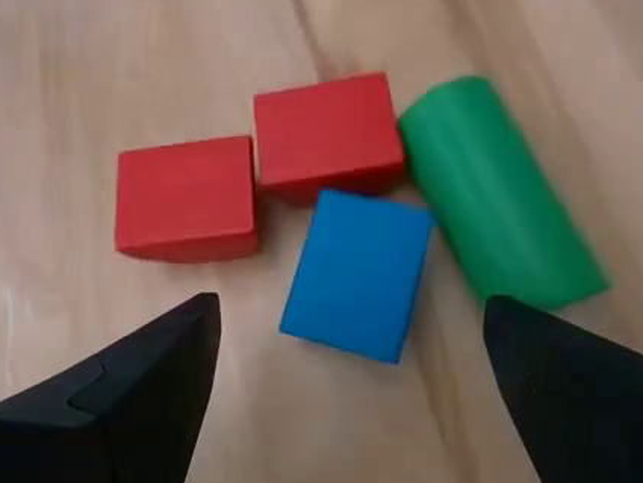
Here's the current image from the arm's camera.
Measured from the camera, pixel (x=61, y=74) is 16.9 centimetres away.
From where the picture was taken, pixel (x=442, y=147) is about 12.2 centimetres away.
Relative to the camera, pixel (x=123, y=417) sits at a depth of 6.3 centimetres.
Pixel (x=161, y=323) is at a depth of 9.0 centimetres.
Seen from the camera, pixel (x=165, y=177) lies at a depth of 13.1 centimetres.
